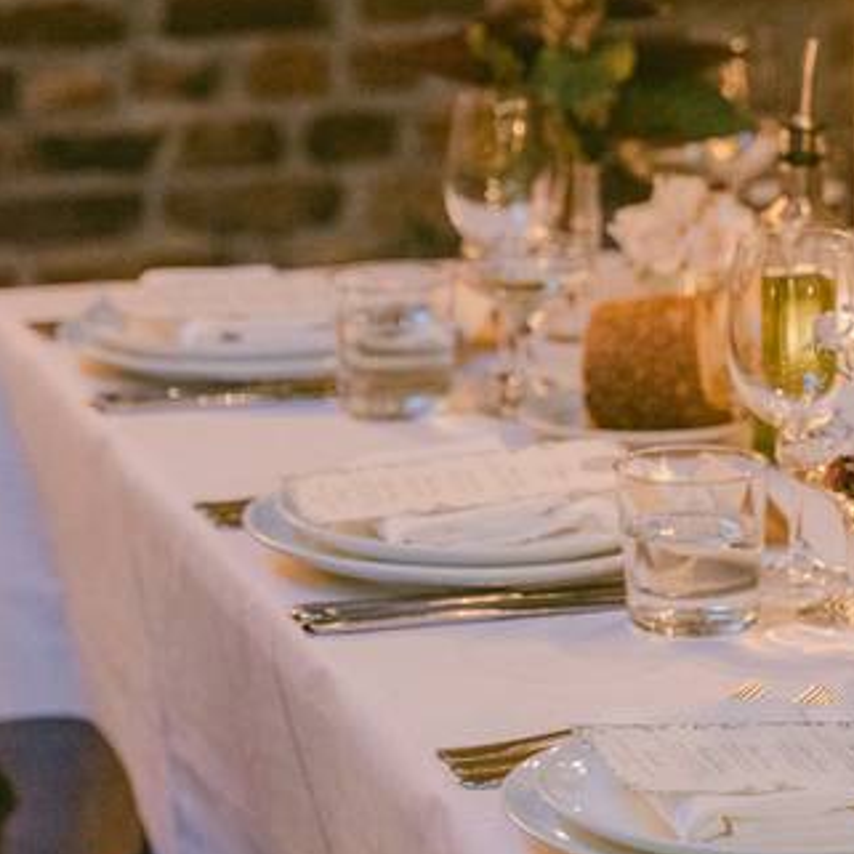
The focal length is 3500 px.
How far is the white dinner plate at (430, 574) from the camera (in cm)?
235.5
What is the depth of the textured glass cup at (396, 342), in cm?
286.9
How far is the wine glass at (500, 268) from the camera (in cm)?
296.1
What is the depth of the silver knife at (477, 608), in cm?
229.9
